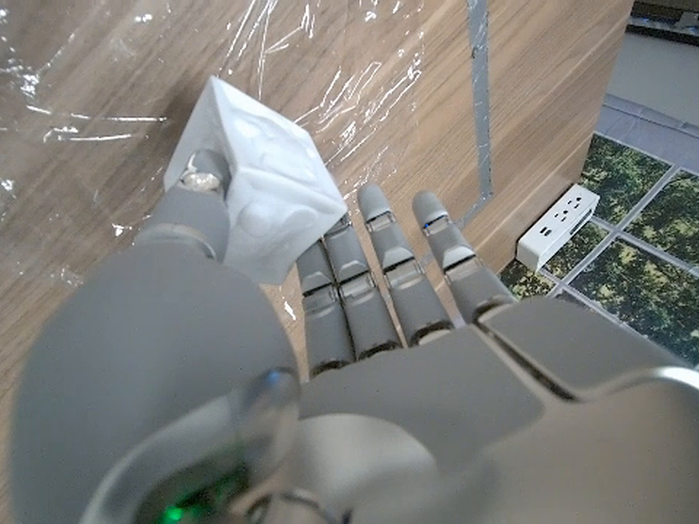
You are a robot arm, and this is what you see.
Pixel (x=688, y=264) to pixel (x=51, y=124), how far in cm? Reply in plain English.
They're about 78.0 cm apart.
Is the gap between the camera and pixel (x=51, y=124) smaller than 7 cm?
no
pixel (x=321, y=139) vs pixel (x=337, y=22), which is further away
Reply in plain English.
Pixel (x=321, y=139), it's more distant.
